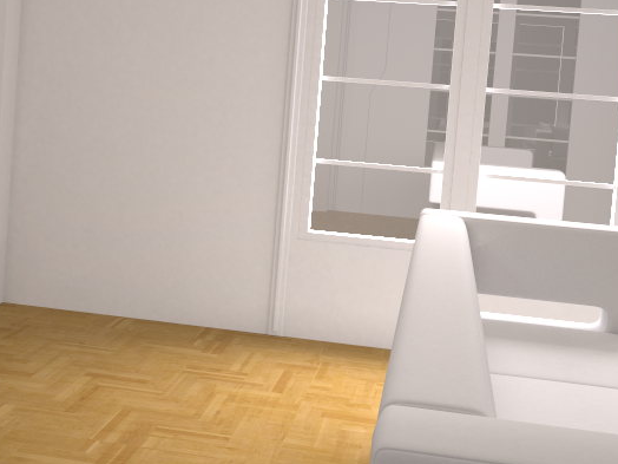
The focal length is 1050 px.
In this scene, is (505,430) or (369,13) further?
(369,13)

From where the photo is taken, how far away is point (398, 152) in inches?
203

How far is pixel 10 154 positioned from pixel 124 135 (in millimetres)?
621

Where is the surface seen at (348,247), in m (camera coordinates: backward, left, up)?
(-5.20, -0.19, -0.07)

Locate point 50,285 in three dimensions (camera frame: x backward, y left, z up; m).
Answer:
(-5.43, 1.35, -0.28)

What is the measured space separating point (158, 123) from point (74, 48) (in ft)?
1.92

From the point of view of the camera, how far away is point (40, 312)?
533 cm

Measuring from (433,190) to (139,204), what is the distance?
1479mm

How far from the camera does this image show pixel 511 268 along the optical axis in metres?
3.64

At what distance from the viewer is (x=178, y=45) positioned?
5.18 meters

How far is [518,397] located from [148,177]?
3000 mm

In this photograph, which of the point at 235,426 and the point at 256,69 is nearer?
the point at 235,426

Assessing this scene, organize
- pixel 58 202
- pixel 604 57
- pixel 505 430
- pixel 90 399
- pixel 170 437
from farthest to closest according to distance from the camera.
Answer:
pixel 58 202 → pixel 604 57 → pixel 90 399 → pixel 170 437 → pixel 505 430

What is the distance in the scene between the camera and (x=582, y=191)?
200 inches

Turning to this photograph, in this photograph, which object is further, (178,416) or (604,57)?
(604,57)

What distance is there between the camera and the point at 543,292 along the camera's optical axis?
363cm

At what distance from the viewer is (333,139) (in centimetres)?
519

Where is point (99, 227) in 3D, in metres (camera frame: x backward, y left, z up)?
(-5.35, 1.08, 0.02)

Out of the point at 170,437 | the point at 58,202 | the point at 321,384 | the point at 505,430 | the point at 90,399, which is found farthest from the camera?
the point at 58,202

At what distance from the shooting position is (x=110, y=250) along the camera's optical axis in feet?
17.6

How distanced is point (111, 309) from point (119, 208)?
0.53m

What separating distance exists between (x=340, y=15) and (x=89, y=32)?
1.29 metres

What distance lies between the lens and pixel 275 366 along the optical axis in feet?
15.5
